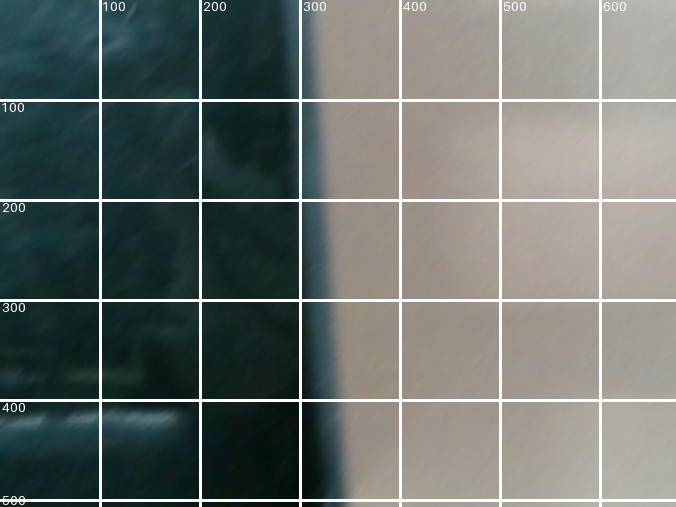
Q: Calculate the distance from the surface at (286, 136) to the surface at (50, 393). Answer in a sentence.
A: The distance of the surface at (286, 136) from the surface at (50, 393) is about 117 millimetres.
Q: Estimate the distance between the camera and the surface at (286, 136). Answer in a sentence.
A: The z-distance from the camera to the surface at (286, 136) is 231 millimetres.
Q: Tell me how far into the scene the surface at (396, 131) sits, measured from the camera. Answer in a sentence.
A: The estimated depth of the surface at (396, 131) from the camera is 229 millimetres.
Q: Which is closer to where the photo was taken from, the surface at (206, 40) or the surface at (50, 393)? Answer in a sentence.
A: Of the two, the surface at (206, 40) and the surface at (50, 393), the one nearest the camera is the surface at (206, 40).
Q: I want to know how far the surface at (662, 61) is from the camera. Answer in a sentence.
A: The surface at (662, 61) has a depth from the camera of 221 millimetres.
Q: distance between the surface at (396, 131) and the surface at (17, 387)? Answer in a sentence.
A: The straight-line distance between the surface at (396, 131) and the surface at (17, 387) is 147 millimetres.
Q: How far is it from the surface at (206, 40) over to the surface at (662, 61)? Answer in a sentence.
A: distance from the surface at (206, 40) to the surface at (662, 61) is roughly 126 millimetres
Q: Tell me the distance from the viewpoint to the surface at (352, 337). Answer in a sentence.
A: The estimated depth of the surface at (352, 337) from the camera is 253 millimetres.
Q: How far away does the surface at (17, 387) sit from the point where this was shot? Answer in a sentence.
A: The distance between the lens and the surface at (17, 387) is 260 millimetres.
